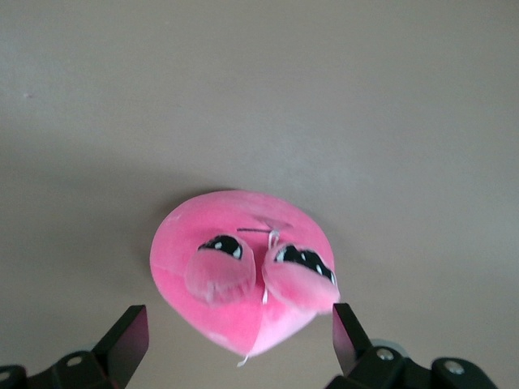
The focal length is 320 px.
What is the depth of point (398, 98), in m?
0.39
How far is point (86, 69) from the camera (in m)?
0.35
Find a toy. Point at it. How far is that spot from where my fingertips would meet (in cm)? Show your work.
Where the fingertips would meet: pixel (240, 309), depth: about 16.4 cm
Toy: pixel (242, 262), depth: about 20.5 cm
Ahead = object depth - fingertip depth = 20.5 - 16.4 = 4.1 cm
Right of the fingertips: about -0.2 cm
Down from the fingertips: about -1.6 cm
Total distance = sqrt(ahead^2 + right^2 + down^2) = sqrt(4.1^2 + (-0.2)^2 + (-1.6)^2) = 4.4 cm
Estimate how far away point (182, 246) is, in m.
0.26
